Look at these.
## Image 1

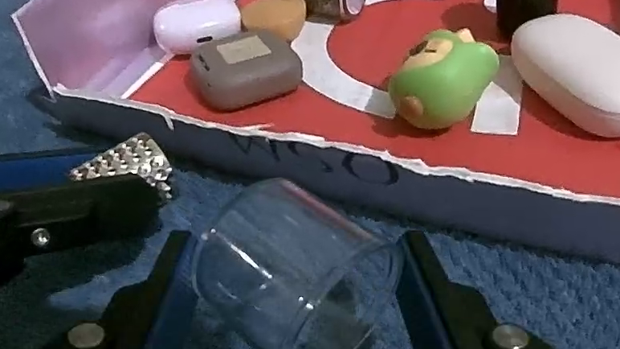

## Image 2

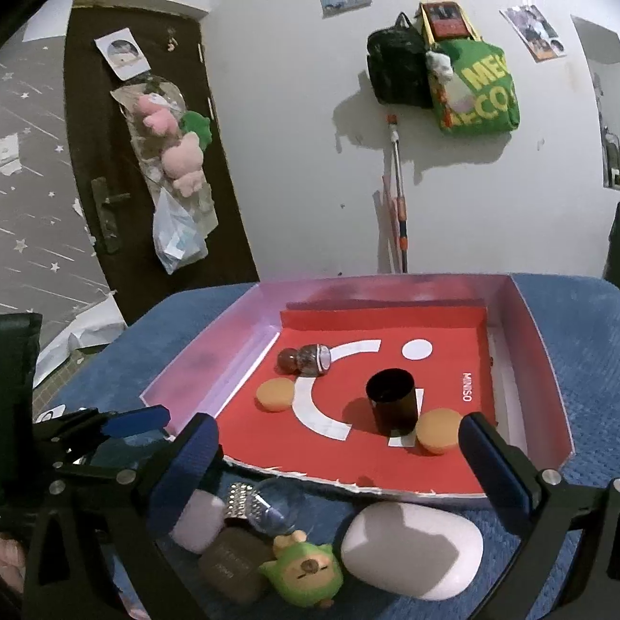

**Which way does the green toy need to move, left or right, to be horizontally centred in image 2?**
Right

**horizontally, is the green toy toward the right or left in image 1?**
Right

